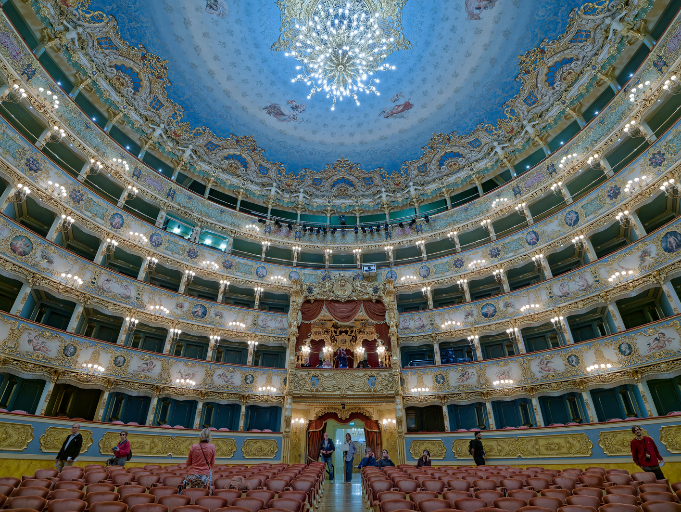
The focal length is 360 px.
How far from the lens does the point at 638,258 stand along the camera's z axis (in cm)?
1552

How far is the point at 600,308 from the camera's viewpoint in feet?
64.2

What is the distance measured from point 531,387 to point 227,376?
628 inches

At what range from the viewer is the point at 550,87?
22241mm

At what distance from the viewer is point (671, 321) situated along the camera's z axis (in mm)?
13633

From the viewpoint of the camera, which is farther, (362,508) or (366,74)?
(366,74)

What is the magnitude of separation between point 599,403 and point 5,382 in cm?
2845

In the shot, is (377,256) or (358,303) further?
(377,256)

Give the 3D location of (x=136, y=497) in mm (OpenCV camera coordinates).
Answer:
(-3249, 3839, 5651)

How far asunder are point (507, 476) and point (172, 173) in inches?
1021

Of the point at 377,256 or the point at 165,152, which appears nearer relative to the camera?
the point at 165,152

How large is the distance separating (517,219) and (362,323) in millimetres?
12921

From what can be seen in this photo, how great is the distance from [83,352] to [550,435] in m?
21.1

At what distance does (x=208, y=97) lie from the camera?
953 inches

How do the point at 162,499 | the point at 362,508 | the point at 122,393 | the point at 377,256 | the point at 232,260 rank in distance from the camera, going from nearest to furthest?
the point at 162,499 → the point at 362,508 → the point at 122,393 → the point at 232,260 → the point at 377,256

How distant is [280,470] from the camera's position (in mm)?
10682

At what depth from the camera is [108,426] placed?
49.9 ft

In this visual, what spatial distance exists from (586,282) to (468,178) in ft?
40.2

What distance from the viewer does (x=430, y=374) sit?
20449 millimetres

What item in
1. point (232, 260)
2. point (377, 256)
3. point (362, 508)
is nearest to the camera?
point (362, 508)

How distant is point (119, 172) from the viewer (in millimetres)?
20585

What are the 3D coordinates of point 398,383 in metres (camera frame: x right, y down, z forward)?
(3.31, 7.22, 20.25)

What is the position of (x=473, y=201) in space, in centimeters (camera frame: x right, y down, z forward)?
(945, -387, 2533)
